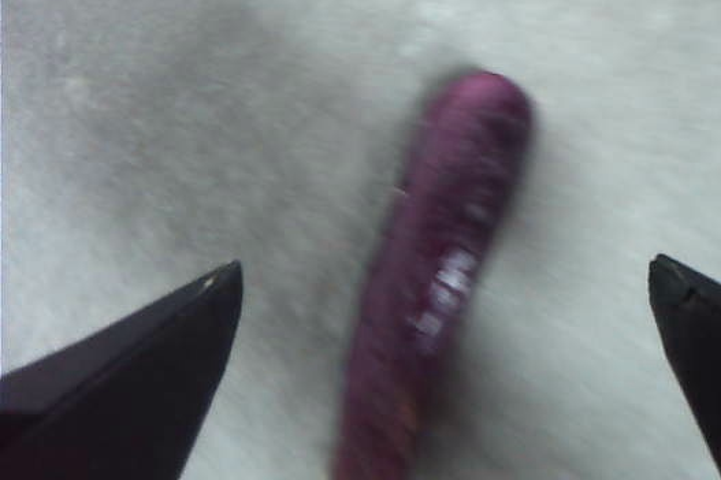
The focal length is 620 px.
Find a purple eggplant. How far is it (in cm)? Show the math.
Pixel: (472, 141)
Edge pixels: (372, 261), (469, 296)
Apparent size = √((469 − 372)² + (296 − 261)²) = 103 px
Real size ≈ 3.5 cm
Distance = focal length × real size ÷ apparent size = 620 × 3.5 ÷ 103 = 21.1 cm
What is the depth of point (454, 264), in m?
0.210
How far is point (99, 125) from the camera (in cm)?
26.5
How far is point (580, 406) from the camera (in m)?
0.230
